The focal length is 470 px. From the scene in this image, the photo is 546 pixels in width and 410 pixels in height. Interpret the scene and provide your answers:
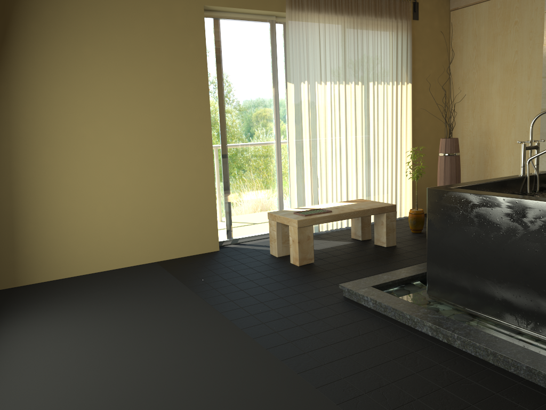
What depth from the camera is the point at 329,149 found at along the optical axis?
5.17 metres

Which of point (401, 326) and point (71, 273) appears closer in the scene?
point (401, 326)

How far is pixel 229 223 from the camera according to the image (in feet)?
16.0

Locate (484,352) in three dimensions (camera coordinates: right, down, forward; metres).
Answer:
(1.04, 0.76, 2.31)

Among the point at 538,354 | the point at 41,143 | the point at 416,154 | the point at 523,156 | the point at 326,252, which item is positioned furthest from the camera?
the point at 416,154

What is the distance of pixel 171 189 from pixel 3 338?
1.91 metres

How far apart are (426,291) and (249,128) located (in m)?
2.55

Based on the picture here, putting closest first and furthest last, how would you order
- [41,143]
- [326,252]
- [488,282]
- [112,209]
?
[488,282] < [41,143] < [112,209] < [326,252]

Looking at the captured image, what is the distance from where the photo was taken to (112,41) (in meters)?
3.98

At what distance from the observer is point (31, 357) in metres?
2.57

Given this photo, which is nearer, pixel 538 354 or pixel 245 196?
pixel 538 354

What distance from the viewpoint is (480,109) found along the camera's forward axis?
5676mm

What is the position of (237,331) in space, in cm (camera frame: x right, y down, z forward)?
(-21, 78, 278)

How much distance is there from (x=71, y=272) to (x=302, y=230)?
1.99 m

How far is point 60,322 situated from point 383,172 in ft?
12.6

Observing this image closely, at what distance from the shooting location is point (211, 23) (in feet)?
15.0

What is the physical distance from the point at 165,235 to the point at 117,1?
6.77ft

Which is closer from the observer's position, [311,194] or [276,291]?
[276,291]

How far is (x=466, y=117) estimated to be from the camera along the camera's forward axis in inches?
231

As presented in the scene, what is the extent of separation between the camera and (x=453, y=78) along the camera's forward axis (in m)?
5.96

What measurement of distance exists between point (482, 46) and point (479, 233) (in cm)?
371

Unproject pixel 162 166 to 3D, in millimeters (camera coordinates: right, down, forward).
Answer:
(-1007, -286, 4304)

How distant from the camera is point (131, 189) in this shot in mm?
4192
